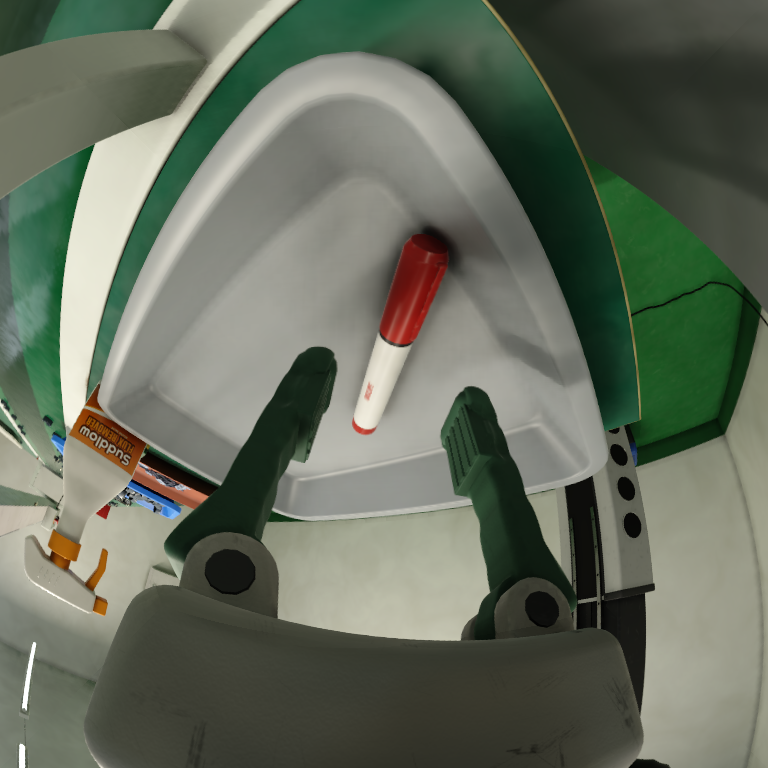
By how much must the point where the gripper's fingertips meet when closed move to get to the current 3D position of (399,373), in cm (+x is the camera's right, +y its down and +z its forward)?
(0.5, -1.2, 3.4)

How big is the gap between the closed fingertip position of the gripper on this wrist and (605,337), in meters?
0.12

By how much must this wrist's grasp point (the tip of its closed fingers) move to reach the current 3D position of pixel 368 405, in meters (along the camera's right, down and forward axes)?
(-0.012, 0.006, 0.052)

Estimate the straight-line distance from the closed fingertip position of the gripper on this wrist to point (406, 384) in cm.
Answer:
6.0

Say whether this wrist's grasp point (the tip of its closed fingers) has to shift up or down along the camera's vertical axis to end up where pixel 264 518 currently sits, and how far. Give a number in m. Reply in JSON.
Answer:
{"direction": "down", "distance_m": 0.027}

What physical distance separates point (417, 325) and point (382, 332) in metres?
0.02

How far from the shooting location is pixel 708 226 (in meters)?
0.16

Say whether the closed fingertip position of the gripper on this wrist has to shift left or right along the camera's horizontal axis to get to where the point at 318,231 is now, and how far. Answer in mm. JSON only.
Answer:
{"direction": "left", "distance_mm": 30}

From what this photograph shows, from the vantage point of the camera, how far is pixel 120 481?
23.3 centimetres

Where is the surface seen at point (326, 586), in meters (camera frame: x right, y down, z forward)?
(-0.506, 1.782, 2.483)

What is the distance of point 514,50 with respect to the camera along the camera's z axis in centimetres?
6.1

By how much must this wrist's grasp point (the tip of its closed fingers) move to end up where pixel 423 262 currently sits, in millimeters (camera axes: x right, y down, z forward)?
(11, -50, -24)

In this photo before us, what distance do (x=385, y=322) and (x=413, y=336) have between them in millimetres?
14

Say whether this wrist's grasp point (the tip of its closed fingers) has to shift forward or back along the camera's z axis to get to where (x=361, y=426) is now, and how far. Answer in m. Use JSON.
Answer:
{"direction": "forward", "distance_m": 0.071}

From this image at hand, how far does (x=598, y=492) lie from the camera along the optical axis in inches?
21.89

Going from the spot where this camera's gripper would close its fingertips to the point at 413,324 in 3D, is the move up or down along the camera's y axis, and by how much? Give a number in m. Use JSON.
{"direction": "up", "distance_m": 0.031}

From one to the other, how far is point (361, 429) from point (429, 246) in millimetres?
129

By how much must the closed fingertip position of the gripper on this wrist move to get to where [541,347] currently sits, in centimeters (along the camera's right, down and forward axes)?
(5.7, -2.0, -2.1)

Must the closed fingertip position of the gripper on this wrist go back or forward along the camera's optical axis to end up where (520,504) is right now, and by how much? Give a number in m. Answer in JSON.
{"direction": "back", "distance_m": 0.050}

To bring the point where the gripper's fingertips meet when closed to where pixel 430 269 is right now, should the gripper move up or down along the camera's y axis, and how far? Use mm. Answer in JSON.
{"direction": "up", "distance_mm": 48}
